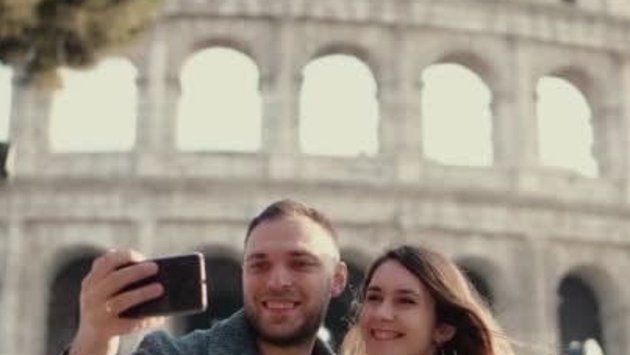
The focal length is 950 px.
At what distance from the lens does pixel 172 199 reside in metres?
17.3

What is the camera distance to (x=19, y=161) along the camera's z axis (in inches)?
699

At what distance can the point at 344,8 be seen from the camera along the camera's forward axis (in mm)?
18713

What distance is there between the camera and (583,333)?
19314mm

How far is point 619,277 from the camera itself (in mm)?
18418

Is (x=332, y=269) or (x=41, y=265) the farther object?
(x=41, y=265)

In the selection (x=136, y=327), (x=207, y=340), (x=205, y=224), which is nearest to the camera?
(x=136, y=327)

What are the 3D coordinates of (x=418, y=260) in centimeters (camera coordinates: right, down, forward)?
(29, 23, 265)

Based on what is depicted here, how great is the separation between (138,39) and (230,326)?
7646 millimetres

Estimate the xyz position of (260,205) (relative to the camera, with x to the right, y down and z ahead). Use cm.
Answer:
(-100, 52, 1739)

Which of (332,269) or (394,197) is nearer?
(332,269)

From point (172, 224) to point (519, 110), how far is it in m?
7.15

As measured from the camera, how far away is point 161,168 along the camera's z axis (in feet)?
57.3

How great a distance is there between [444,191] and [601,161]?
13.2ft

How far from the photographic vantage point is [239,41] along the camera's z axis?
18717 mm

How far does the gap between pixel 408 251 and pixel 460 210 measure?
15.2 m

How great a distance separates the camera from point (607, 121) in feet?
64.2

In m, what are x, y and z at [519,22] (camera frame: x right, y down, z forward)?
(4.17, -3.15, 19.29)

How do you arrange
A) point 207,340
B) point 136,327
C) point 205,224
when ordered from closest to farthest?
point 136,327
point 207,340
point 205,224

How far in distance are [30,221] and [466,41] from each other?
9097 mm

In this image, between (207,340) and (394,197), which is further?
(394,197)

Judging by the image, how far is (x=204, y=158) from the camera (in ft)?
57.6

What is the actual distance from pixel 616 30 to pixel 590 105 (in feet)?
5.51
